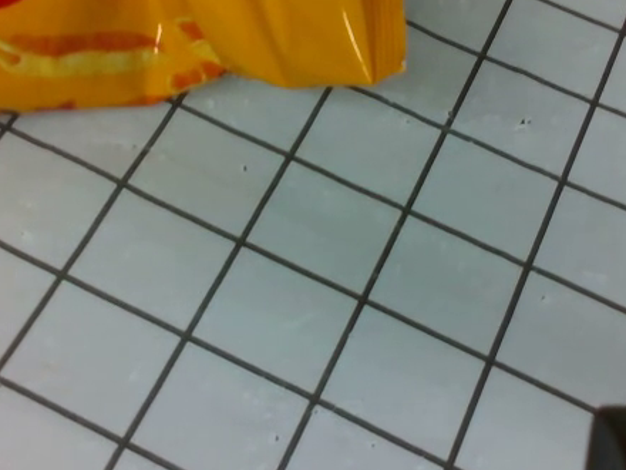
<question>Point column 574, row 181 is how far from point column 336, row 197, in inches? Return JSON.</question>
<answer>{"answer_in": 3.5}</answer>
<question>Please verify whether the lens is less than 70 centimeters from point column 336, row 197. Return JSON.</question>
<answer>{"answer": true}</answer>
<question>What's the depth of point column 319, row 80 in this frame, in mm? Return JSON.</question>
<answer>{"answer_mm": 271}</answer>
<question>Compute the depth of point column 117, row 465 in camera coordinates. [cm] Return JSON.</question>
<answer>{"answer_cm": 26.8}</answer>
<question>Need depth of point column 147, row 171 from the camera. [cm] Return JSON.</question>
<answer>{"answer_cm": 30.9}</answer>
